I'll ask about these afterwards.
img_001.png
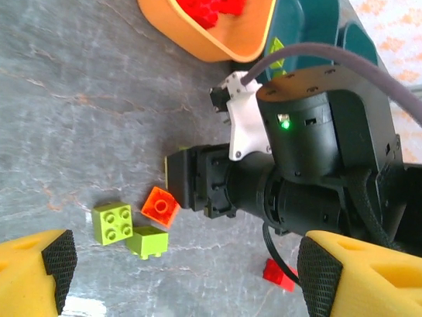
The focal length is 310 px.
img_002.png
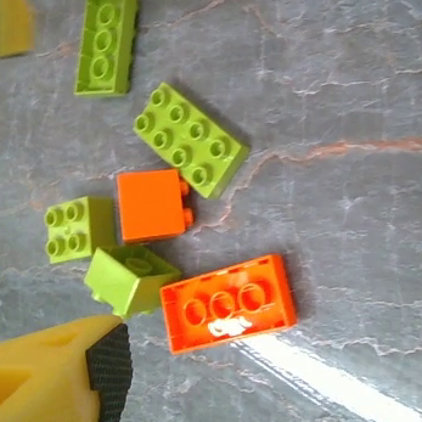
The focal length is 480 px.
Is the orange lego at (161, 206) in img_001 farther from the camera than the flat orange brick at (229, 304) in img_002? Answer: Yes.
